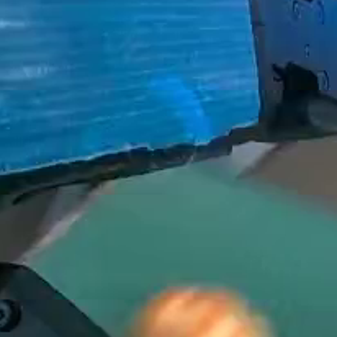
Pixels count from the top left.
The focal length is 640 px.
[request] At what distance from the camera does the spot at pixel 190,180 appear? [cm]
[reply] 53.5 centimetres
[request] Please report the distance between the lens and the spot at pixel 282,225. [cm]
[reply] 50.2 centimetres
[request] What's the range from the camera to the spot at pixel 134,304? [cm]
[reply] 40.7 centimetres
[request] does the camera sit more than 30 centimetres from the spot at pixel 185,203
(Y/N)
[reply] Y
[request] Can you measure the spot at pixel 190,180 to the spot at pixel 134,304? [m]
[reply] 0.155 metres
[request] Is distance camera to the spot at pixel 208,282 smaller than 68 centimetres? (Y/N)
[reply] Y
